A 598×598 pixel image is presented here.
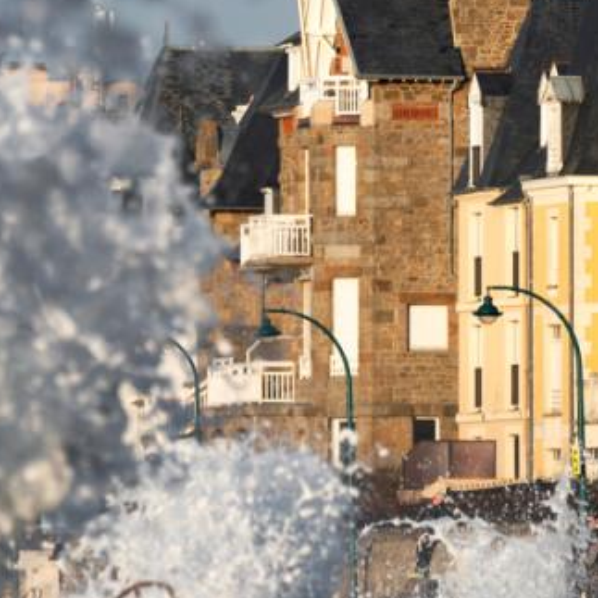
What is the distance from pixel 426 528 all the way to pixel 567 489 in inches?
583

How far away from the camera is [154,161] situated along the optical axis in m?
19.4

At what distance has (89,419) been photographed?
57.9 feet

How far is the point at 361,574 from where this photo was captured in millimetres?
75563

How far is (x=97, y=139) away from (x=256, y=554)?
871cm

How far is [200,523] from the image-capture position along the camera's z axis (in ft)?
87.1

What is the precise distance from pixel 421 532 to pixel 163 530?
4740cm

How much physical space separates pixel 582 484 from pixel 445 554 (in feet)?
19.1

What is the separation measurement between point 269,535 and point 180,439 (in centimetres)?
255

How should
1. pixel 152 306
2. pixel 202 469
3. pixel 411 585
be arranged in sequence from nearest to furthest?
pixel 152 306
pixel 202 469
pixel 411 585

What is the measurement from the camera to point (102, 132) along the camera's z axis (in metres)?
18.2

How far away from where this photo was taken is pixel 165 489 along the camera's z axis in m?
26.1

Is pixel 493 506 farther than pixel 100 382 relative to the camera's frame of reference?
Yes

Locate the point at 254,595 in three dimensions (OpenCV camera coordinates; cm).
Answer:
(-29, 194, 2616)

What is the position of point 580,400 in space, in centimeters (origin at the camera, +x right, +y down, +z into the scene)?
(483, 175, 6849)

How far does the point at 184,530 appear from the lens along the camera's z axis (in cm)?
2644

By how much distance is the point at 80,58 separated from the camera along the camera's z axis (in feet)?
56.1

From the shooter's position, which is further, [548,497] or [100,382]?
[548,497]

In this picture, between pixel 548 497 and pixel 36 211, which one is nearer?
pixel 36 211

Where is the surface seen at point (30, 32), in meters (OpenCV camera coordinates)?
(-1.05, -1.05, 15.63)

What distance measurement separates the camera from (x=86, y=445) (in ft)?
58.4

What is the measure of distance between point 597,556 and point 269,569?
3760 centimetres

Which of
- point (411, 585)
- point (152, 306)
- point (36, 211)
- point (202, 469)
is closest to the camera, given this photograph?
point (36, 211)
